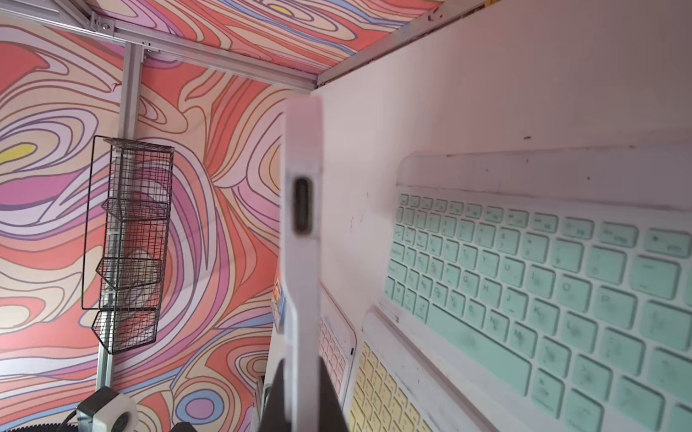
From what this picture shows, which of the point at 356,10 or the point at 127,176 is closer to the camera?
the point at 356,10

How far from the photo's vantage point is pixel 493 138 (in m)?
0.24

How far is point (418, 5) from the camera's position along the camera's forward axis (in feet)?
1.14

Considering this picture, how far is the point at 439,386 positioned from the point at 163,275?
0.63 m

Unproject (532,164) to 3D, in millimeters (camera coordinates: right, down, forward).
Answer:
(112, -30, 206)

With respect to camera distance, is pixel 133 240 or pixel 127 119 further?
pixel 133 240

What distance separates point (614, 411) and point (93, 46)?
81.5cm

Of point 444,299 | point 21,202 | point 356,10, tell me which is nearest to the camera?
point 444,299

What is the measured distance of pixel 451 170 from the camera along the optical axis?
0.27 m

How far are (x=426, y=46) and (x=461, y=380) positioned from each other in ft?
0.94

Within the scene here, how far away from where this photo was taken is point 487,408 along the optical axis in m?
0.23

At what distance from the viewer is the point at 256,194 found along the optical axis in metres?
0.72

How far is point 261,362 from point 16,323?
0.55m

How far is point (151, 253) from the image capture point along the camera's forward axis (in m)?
0.64

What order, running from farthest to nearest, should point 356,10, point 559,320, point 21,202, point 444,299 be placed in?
1. point 21,202
2. point 356,10
3. point 444,299
4. point 559,320

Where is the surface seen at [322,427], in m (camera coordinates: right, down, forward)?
(-0.006, 0.042, 0.069)

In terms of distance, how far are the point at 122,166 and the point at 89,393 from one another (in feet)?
1.65

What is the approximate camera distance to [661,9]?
0.548ft

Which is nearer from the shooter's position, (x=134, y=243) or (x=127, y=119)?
(x=127, y=119)

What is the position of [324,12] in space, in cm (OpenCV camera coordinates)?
(-3.1, -25.2, 39.5)

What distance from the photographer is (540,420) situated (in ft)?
0.63

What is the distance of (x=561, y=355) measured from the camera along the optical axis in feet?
0.59

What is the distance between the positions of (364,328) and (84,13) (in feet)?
2.15
